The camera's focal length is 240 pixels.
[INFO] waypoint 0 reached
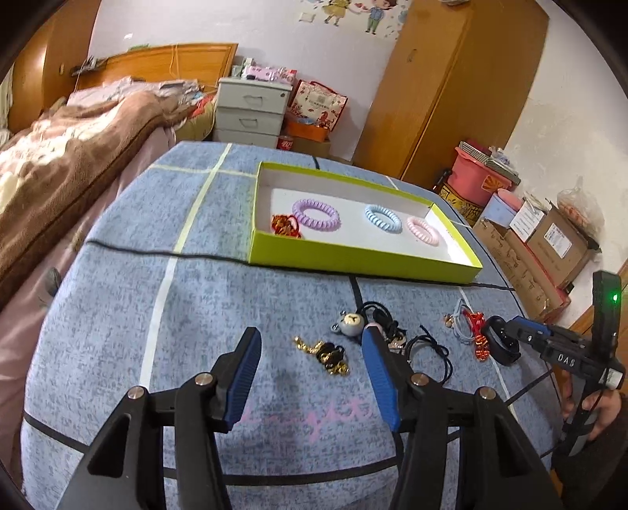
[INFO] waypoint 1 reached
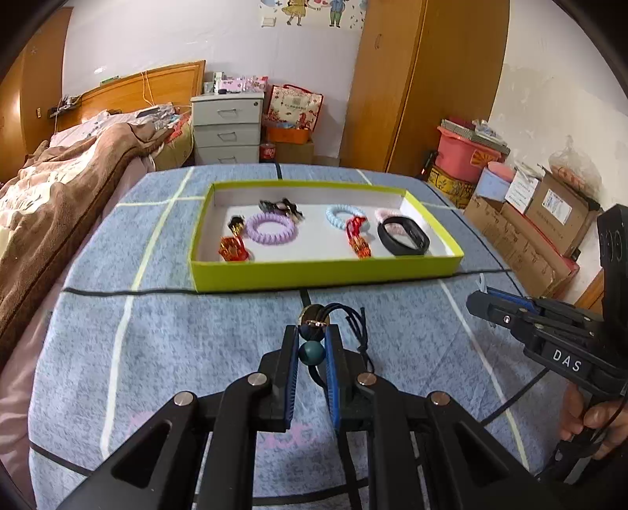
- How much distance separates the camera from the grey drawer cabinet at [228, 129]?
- About 1.105 meters
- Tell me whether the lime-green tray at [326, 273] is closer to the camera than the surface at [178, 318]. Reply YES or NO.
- NO
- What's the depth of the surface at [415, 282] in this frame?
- About 0.236 meters
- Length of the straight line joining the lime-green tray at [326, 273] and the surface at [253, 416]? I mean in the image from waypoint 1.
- About 0.150 meters
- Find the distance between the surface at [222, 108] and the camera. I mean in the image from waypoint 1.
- About 1.005 meters
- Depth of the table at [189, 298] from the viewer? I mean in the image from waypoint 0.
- About 0.158 meters
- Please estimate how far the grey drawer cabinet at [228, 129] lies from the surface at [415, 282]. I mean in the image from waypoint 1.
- About 1.294 meters
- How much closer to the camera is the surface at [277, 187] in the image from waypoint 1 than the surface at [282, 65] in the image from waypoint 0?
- 0.916 meters
